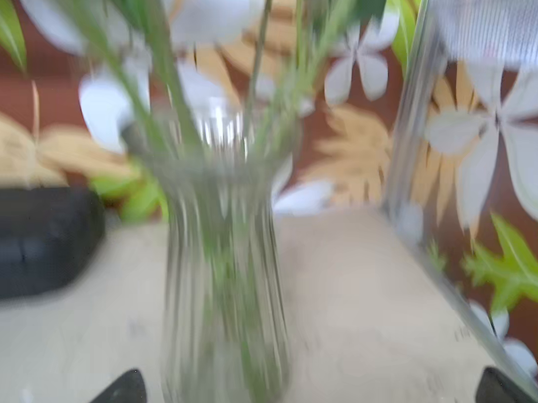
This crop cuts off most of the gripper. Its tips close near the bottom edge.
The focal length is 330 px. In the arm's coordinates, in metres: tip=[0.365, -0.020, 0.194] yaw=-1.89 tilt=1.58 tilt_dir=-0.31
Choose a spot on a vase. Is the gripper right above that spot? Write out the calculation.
Vase: pixel (224, 299)
Spot straight below the gripper: below the image
Error right in the image ≈ -0.051 m
Error up in the image ≈ 0.097 m
Image right, in the arm's axes = (cos(yaw), sin(yaw)) = (cos(-1.89), sin(-1.89)) = (-0.314, -0.949)
Image up, in the arm's axes = (-sin(yaw), cos(yaw)) = (0.949, -0.314)
Move = error right · image right + error up · image up = -0.051 · (-0.314, -0.949) + 0.097 · (0.949, -0.314) = (0.108, 0.018) m
New position = tip + move = (0.365, -0.020) + (0.108, 0.018) = (0.473, -0.002) m
Distance to move = √(0.108² + 0.018²) = 0.109 m
Lined up (within 0.02 m)? 0.109 ≥ 0.02, so no
